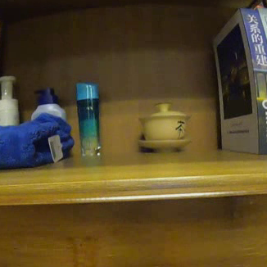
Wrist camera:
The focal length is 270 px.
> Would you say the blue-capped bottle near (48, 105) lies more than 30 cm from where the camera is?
Yes
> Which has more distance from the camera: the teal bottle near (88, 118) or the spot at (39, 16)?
spot at (39, 16)
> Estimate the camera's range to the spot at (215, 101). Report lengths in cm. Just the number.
55.4
